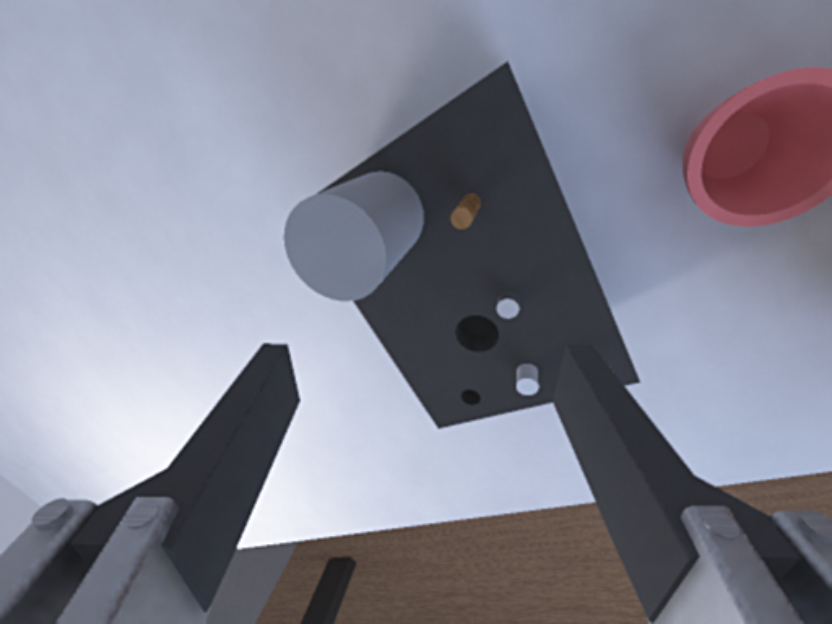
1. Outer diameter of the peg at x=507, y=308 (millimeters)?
10
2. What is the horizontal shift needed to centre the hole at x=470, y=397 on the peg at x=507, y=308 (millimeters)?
64
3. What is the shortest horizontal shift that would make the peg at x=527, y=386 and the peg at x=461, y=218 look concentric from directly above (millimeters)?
90
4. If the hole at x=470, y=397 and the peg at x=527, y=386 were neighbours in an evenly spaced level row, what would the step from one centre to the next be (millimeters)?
36
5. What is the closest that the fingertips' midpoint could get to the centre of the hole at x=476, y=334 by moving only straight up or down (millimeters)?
30
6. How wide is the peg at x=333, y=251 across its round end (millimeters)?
38
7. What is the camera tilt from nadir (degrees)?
33
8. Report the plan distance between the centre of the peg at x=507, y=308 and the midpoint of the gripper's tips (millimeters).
24
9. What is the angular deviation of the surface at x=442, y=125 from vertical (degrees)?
90
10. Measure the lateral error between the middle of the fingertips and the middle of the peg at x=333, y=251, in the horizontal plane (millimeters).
47
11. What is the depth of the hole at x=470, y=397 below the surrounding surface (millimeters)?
10
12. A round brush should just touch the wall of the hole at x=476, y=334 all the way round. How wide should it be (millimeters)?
22
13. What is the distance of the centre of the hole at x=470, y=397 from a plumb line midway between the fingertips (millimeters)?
72
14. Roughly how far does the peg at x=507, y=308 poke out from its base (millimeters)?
8
